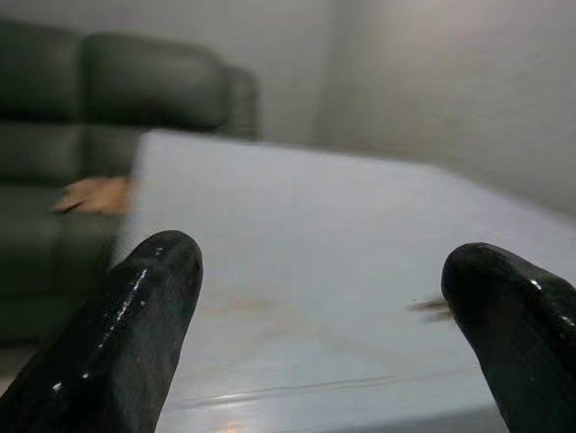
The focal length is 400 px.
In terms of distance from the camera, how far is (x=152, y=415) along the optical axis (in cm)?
7.5

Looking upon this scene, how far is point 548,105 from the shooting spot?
88.1 centimetres

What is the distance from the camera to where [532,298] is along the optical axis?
0.229ft

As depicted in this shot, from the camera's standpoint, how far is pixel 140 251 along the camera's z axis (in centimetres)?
8.5

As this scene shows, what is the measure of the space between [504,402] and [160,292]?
0.071 meters

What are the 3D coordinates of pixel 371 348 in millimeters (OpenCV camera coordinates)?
(62, 98, 294)

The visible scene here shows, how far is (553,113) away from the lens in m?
0.872

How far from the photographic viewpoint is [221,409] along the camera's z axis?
0.729ft

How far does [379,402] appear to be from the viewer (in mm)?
246

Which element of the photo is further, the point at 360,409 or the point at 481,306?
the point at 360,409

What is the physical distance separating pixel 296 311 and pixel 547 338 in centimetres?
26.9

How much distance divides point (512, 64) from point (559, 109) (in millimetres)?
170

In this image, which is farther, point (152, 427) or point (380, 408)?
point (380, 408)

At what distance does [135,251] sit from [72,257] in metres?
1.050

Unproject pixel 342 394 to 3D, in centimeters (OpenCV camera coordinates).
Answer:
(3.4, 11.1, 24.7)

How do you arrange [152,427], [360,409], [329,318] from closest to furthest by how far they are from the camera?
[152,427] < [360,409] < [329,318]

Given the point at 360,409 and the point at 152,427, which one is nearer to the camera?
the point at 152,427

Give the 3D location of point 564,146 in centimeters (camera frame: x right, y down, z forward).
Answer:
(60.5, -15.4, 85.5)

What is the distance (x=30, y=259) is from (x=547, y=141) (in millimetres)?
1242

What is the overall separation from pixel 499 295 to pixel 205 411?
0.623ft

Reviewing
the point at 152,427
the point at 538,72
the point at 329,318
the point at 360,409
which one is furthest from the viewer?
the point at 538,72

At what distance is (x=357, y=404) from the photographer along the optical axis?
0.792 ft

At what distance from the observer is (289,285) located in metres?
0.360
